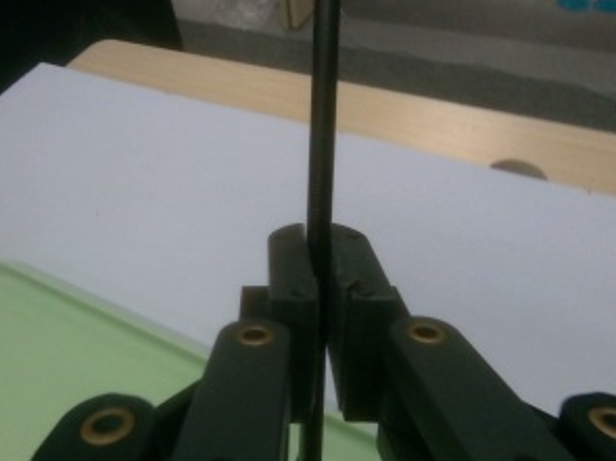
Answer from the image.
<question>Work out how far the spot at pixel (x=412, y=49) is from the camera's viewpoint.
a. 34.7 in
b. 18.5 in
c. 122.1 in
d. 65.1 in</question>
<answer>d</answer>
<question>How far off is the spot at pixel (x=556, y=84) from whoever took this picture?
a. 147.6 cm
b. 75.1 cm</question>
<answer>a</answer>
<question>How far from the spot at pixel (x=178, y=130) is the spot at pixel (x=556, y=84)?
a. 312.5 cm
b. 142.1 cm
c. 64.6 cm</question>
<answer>b</answer>
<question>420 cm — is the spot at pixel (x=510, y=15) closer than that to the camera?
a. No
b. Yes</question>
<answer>b</answer>
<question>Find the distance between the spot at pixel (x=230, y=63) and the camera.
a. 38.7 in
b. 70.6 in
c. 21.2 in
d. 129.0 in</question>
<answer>c</answer>
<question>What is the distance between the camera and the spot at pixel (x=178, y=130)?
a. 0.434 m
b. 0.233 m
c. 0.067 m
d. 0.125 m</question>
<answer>a</answer>
